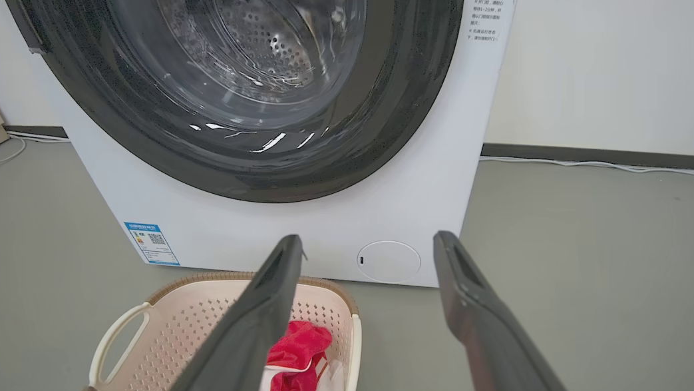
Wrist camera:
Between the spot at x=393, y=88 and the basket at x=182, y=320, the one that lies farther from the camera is the basket at x=182, y=320.
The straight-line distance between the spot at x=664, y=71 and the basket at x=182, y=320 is one hundred thirty-one centimetres.
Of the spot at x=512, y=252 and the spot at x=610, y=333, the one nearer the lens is the spot at x=610, y=333.
